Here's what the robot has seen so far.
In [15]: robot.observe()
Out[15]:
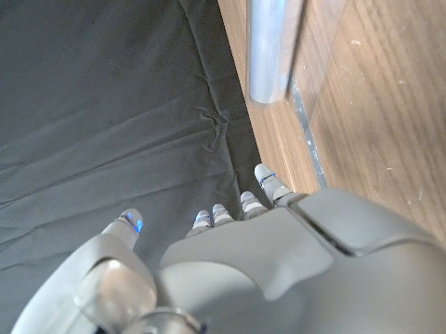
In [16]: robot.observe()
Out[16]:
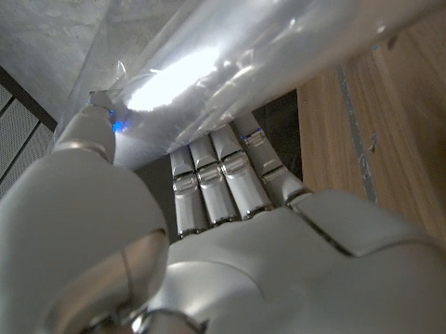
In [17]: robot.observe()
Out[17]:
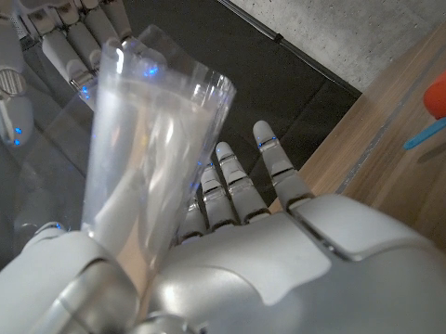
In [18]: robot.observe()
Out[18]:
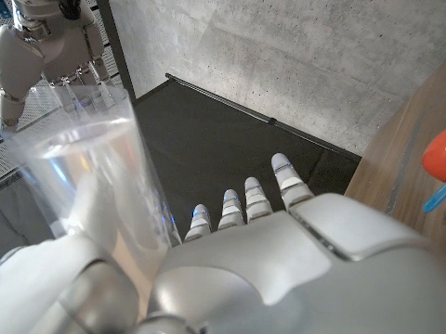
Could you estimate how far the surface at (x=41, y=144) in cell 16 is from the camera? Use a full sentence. The range from the camera to the surface at (x=41, y=144) in cell 16 is 124.8 cm.
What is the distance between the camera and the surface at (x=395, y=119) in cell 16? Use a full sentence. The surface at (x=395, y=119) in cell 16 is at a depth of 24.7 cm.
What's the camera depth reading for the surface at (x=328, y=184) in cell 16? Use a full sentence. The distance from the camera to the surface at (x=328, y=184) in cell 16 is 41.2 cm.
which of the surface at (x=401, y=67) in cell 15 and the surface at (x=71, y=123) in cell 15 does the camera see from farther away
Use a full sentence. Between the surface at (x=71, y=123) in cell 15 and the surface at (x=401, y=67) in cell 15, the one that lies farther from the camera is the surface at (x=71, y=123) in cell 15.
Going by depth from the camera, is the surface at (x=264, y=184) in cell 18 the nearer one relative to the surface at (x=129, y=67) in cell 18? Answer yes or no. Yes.
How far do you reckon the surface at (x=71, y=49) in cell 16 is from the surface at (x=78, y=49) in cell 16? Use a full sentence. The distance separating the surface at (x=71, y=49) in cell 16 and the surface at (x=78, y=49) in cell 16 is roughly 4.3 cm.
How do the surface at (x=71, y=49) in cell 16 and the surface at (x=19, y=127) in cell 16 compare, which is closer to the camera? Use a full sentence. Of the two, the surface at (x=71, y=49) in cell 16 and the surface at (x=19, y=127) in cell 16, the one nearest the camera is the surface at (x=71, y=49) in cell 16.
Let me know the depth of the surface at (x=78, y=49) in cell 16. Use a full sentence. The surface at (x=78, y=49) in cell 16 appears at a camera distance of 92.0 cm.
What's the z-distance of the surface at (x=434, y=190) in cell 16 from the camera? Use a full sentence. In camera coordinates, the surface at (x=434, y=190) in cell 16 has a depth of 19.5 cm.
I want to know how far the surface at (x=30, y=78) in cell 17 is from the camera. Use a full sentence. Looking through the camera, the surface at (x=30, y=78) in cell 17 is about 54.3 cm away.
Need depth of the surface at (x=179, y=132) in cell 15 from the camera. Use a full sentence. In camera coordinates, the surface at (x=179, y=132) in cell 15 has a depth of 52.1 cm.
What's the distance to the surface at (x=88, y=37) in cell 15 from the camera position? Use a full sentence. The depth of the surface at (x=88, y=37) in cell 15 is 57.5 cm.
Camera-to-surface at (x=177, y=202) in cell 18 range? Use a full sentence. The range from the camera to the surface at (x=177, y=202) in cell 18 is 62.7 cm.
